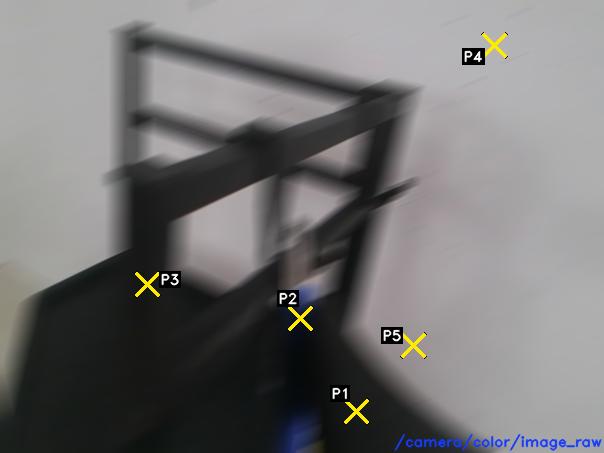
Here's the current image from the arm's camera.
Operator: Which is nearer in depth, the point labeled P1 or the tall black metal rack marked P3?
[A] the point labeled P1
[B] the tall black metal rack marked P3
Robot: [A]
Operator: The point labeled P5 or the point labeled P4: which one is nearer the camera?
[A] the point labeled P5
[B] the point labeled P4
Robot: [B]
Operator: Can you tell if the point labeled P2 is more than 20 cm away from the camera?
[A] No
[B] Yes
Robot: [A]
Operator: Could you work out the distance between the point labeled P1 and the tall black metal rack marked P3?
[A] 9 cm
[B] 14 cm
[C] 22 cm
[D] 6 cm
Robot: [D]
